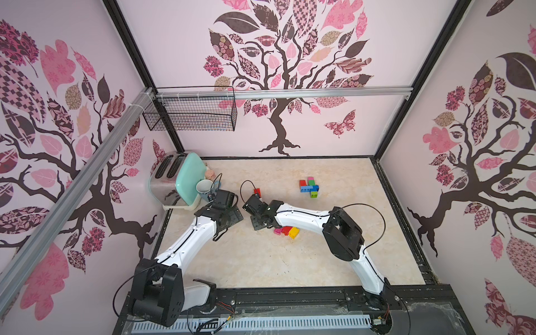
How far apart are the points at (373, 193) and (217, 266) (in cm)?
84.8
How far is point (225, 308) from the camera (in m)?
0.732
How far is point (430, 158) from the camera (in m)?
0.849
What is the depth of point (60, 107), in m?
0.539
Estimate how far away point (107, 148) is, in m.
0.654
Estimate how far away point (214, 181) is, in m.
1.011
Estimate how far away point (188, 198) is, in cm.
94.3
